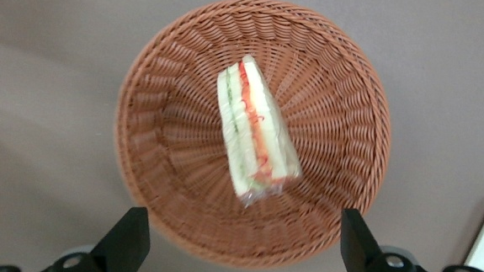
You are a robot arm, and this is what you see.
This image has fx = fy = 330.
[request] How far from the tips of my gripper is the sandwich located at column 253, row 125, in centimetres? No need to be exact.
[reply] 14cm
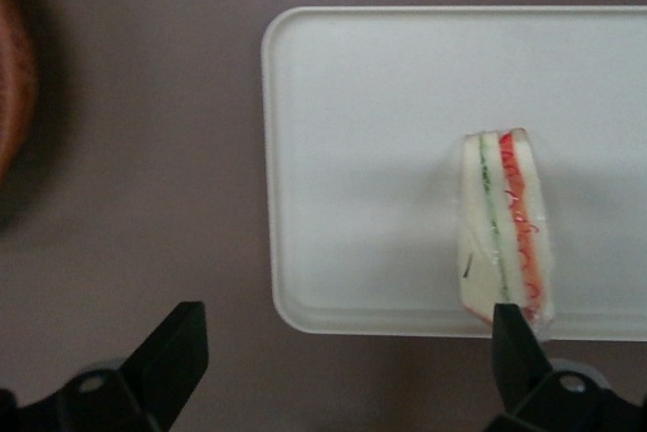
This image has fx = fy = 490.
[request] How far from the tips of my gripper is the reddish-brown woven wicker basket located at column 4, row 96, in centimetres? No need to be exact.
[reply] 32cm
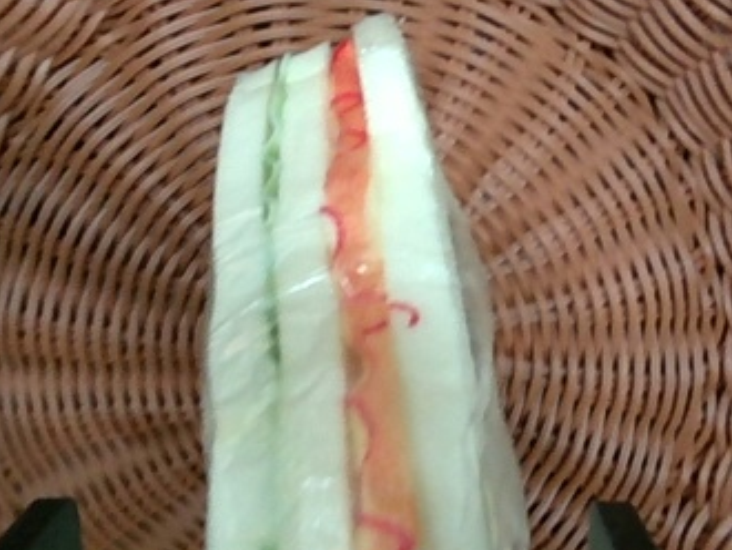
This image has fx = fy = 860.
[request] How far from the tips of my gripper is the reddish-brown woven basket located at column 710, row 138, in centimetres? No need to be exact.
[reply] 14cm
